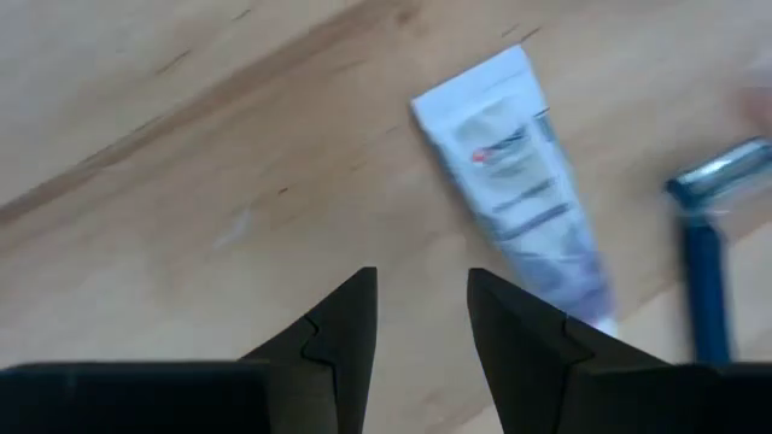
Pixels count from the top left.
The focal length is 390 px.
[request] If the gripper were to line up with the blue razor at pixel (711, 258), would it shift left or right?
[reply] With respect to the fingers, the blue razor at pixel (711, 258) is located on the right.
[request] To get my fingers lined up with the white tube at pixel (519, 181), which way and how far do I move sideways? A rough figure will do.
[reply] Laterally, the white tube at pixel (519, 181) lies away from the gripper tips by 27 millimetres to the right.
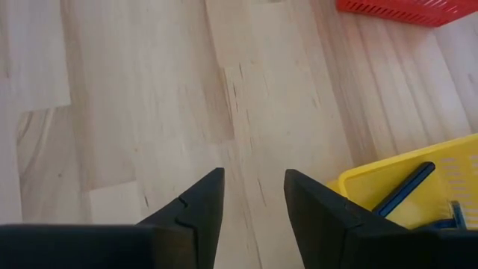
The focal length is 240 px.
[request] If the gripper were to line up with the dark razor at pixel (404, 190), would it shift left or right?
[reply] With respect to the fingers, the dark razor at pixel (404, 190) is located on the right.
